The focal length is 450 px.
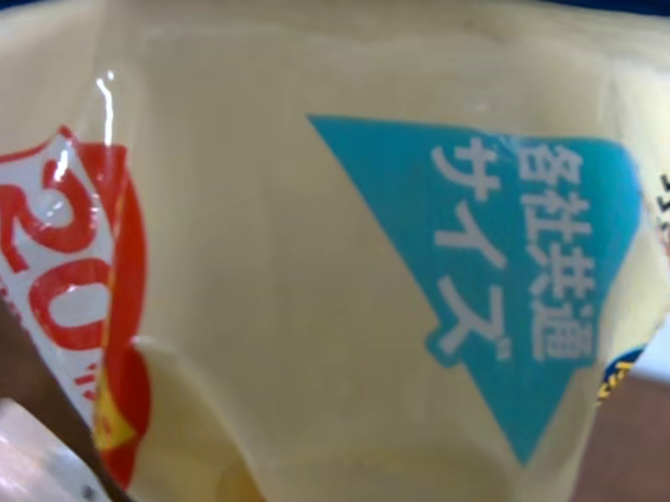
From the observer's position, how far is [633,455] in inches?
9.67

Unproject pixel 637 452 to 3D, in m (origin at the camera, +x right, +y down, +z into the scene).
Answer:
(0.173, 0.115, 0.246)

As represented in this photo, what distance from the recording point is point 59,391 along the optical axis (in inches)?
13.82

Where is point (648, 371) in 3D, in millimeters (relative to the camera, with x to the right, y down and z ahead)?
(196, 76, 269)

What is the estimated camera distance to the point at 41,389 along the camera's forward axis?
357 millimetres

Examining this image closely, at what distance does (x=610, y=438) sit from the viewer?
253 millimetres

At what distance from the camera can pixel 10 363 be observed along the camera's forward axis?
14.91 inches

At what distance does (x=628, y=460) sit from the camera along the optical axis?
24.5 cm

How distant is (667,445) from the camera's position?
245mm

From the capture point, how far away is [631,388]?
266 mm

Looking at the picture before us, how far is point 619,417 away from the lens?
0.848 ft
